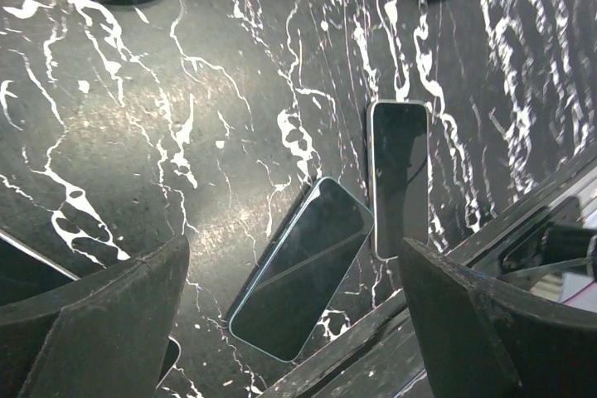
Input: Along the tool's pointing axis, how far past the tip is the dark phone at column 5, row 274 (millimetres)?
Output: 12 mm.
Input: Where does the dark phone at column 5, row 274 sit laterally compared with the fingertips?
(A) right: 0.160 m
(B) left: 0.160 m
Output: B
